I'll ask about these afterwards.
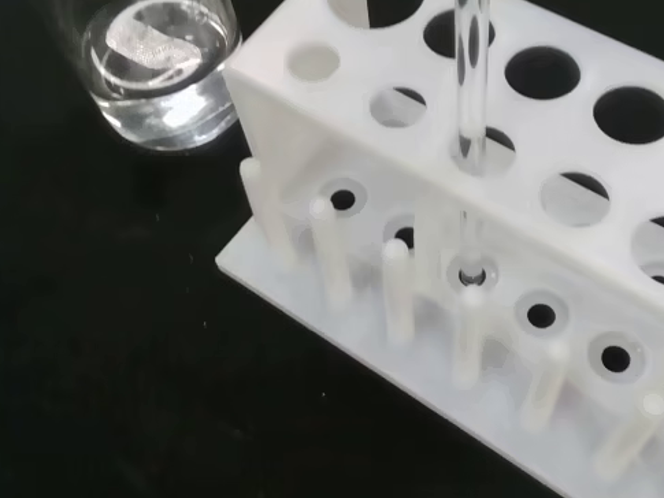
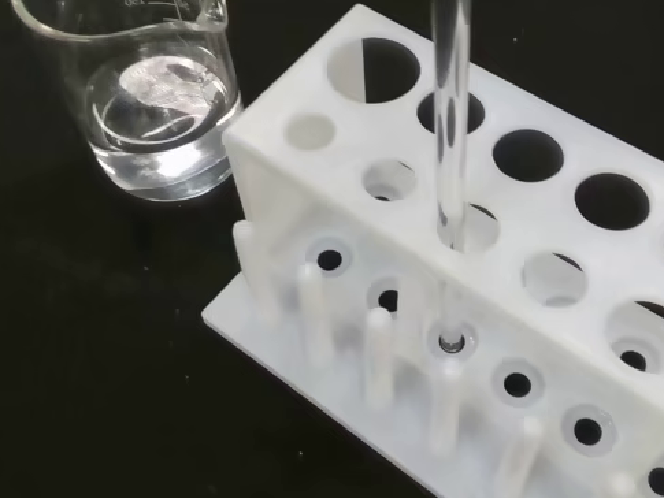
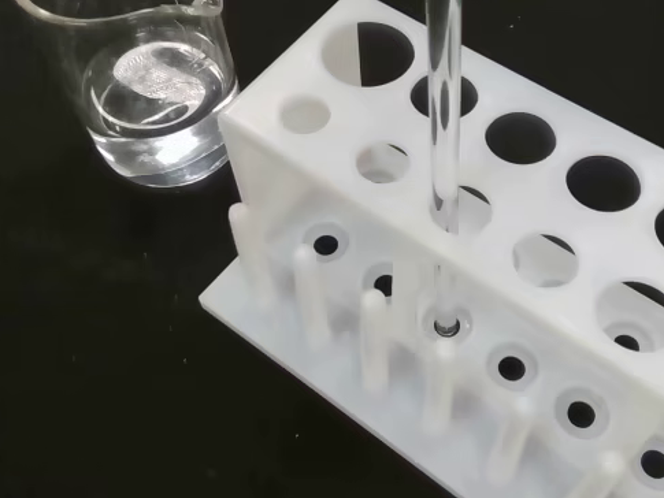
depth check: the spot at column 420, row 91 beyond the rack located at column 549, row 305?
Yes
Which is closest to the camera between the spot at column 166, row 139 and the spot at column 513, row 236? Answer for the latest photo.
spot at column 513, row 236
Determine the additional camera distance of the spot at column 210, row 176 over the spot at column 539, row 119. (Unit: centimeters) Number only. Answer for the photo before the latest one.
9.4
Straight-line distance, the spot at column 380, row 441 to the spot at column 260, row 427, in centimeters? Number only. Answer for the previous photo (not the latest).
4.3
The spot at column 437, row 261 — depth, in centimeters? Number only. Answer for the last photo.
23.7
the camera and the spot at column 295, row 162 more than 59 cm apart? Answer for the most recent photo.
No
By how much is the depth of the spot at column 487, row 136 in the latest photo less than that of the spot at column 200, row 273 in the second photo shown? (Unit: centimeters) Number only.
7.5
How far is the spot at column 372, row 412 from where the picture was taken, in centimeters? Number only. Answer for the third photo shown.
29.9
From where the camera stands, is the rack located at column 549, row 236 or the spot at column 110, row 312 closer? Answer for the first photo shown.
rack located at column 549, row 236
